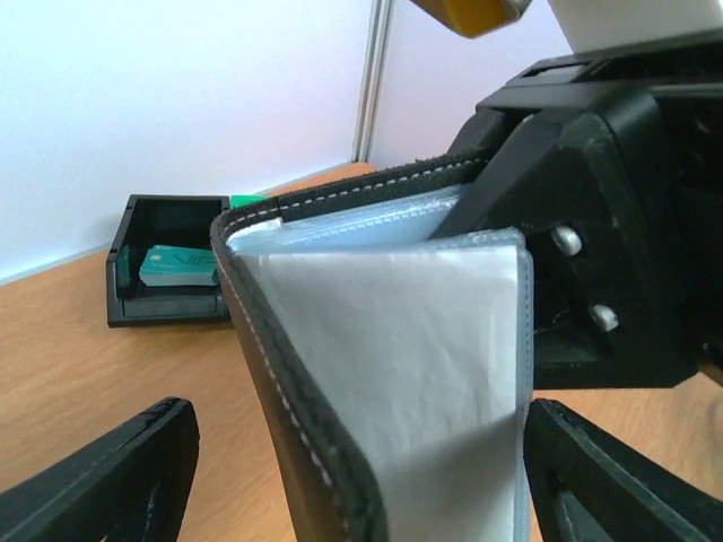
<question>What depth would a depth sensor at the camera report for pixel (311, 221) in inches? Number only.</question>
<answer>4.2</answer>
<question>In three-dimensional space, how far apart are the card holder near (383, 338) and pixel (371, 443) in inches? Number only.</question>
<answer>0.9</answer>
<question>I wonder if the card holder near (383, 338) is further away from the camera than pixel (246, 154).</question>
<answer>No.</answer>
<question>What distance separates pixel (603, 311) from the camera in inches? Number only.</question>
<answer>3.8</answer>
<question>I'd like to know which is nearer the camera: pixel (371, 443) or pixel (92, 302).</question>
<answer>pixel (371, 443)</answer>
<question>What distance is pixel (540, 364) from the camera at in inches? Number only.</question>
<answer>4.2</answer>
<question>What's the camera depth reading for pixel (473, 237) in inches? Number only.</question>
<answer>3.5</answer>
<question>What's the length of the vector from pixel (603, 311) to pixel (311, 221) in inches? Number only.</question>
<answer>2.7</answer>
